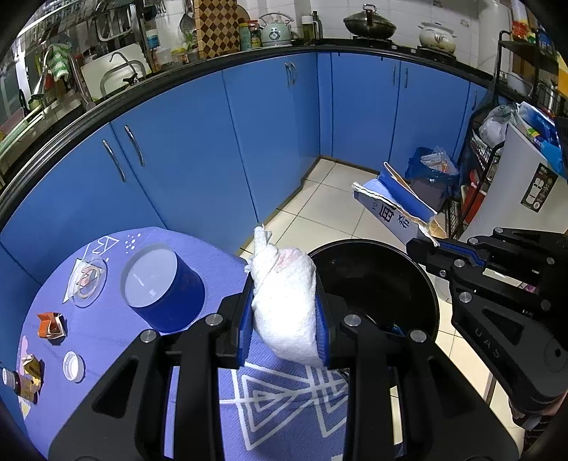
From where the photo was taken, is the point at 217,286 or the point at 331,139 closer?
the point at 217,286

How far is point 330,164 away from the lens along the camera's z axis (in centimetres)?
140.0

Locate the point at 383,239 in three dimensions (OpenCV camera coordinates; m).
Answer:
(0.474, 0.053, 0.954)

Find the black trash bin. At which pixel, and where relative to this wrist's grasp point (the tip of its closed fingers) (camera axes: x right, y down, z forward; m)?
[422, 280], offset (0.198, 0.040, 0.127)

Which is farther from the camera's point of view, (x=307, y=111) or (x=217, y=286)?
(x=307, y=111)

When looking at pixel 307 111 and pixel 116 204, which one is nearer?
pixel 116 204

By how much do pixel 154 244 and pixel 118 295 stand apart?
10.5 centimetres

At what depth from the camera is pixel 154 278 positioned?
165 millimetres

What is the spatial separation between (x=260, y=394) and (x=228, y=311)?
11.2 cm

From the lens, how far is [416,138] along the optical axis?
962mm

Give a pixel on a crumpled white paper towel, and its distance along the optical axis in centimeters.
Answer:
(284, 301), 8.9 centimeters

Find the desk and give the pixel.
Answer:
[117, 340]

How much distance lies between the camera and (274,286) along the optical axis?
0.306 feet

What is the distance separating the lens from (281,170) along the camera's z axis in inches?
40.32

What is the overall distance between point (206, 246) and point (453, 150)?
1.263 metres

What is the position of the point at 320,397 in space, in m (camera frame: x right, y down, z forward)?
(0.029, 0.132, 0.131)

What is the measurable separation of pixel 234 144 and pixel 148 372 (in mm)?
746

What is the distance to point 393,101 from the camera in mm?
894

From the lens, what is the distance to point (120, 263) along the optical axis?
9.53 inches

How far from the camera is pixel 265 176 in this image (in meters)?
0.932
